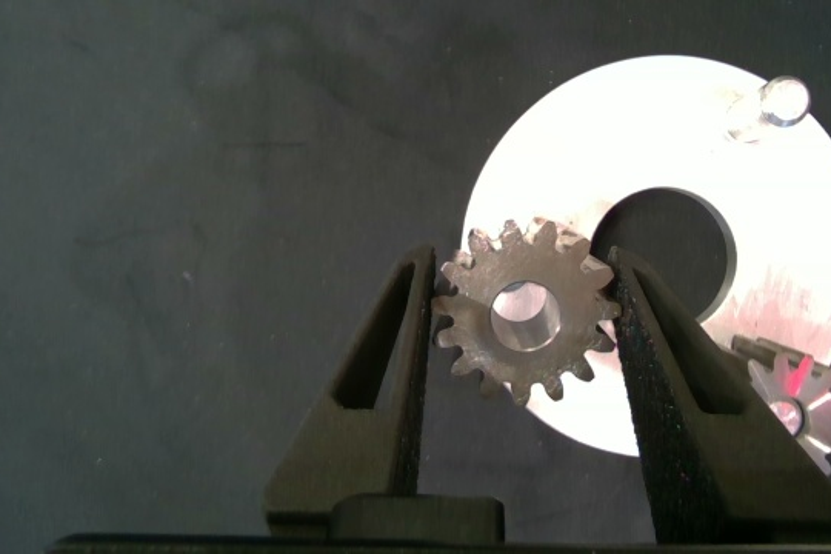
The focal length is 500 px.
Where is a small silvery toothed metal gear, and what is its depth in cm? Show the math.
Pixel: (551, 287)
Edge pixels: (452, 319), (613, 302)
Span in pixels = √((613 - 452)² + (319 - 302)²) = 162 px
Real span ≈ 3.6 cm
Distance from the camera = focal length · real span / span in pixels = 500 · 3.6 / 162 = 11.1 cm
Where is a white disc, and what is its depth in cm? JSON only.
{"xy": [620, 136], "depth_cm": 16.6}
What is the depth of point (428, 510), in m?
0.061
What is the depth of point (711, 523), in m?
0.067
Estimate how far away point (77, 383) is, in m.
0.185
